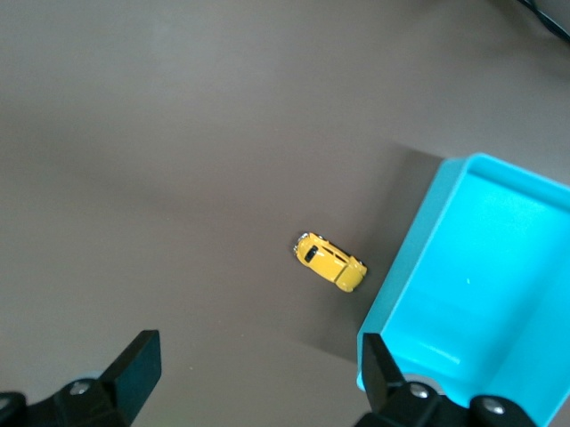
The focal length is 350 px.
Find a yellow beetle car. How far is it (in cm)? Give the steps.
Location: (330, 261)
Endpoints: (297, 240), (361, 281)
Span in the image = √((361 − 297)² + (281 − 240)²) = 76 px
True span ≈ 10.8 cm
Depth = focal length × true span ÷ span in the image = 350 × 10.8 ÷ 76 = 49.7 cm
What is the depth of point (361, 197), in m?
0.486
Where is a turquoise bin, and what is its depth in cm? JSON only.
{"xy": [499, 266], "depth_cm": 48.9}
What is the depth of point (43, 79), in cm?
48.8
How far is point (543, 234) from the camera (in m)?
0.474
